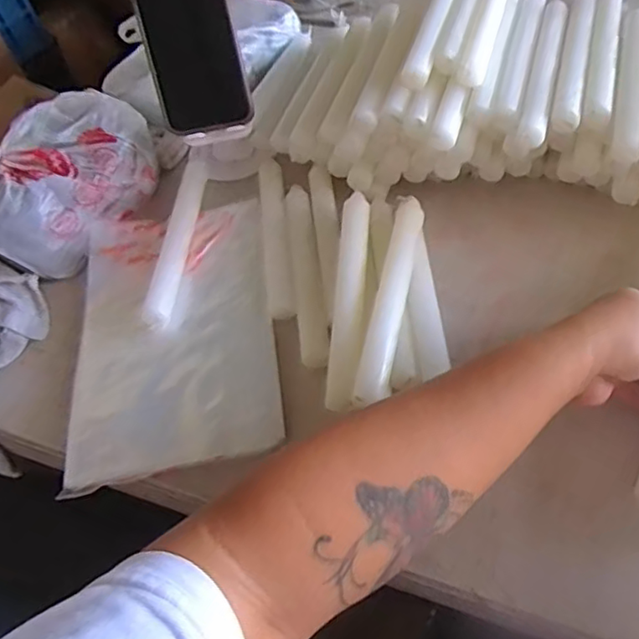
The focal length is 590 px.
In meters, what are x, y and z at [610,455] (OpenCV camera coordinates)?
(0.188, 0.088, 0.360)

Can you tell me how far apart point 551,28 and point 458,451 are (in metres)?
0.433

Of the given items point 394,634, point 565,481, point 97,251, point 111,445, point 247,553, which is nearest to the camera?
point 247,553

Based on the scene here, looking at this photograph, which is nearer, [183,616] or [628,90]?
[183,616]

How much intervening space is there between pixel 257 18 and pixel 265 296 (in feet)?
1.236

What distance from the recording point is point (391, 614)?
2.692 ft

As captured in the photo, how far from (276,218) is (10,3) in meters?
1.741

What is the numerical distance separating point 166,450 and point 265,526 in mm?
187

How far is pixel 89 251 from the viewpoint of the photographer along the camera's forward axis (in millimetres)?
562

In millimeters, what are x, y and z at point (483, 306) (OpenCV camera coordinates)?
(138, -10, 480)

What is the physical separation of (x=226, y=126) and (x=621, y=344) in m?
0.405

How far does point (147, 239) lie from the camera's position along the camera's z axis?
571 mm

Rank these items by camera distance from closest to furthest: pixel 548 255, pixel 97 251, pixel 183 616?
1. pixel 183 616
2. pixel 548 255
3. pixel 97 251

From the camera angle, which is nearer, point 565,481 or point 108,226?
point 565,481

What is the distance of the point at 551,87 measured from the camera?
1.564 feet

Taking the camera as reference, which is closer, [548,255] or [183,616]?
[183,616]

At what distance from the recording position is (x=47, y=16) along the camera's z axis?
2.365 m

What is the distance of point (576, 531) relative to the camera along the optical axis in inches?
13.90

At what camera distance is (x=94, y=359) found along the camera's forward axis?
503 mm

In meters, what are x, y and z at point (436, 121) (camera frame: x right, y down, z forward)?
(0.097, -0.161, 0.479)

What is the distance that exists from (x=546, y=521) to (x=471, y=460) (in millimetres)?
108

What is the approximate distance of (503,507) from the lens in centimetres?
37.0

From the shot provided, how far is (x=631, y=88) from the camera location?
18.11 inches
